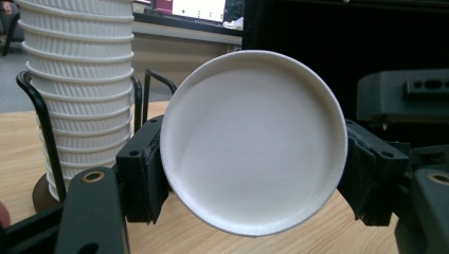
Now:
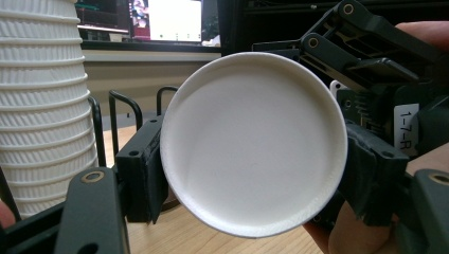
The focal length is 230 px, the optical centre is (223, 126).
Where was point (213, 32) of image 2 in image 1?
[234, 13]
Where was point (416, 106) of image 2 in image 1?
out of view
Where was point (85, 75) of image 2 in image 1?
[132, 53]
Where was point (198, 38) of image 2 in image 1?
[220, 18]
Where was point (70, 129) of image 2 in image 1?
[114, 104]
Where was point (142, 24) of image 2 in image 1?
out of view
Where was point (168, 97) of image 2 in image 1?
[183, 75]
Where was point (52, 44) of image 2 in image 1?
[110, 21]
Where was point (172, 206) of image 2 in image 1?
hidden
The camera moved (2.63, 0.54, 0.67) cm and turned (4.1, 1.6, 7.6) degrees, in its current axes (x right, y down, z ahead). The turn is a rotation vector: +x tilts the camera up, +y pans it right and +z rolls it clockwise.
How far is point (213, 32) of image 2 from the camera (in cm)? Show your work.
In image 1: (234, 13)
Lens distortion: small
Without the rotation = (234, 13) rotated by (-4.1, -1.6, -7.6) degrees = (214, 33)
Parallax in x = 214 − 213 = 1 px, too small to triangulate
Depth ≈ 221.6 cm
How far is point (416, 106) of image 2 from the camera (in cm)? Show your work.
In image 1: out of view, so can't triangulate
Depth ≈ 11.2 cm
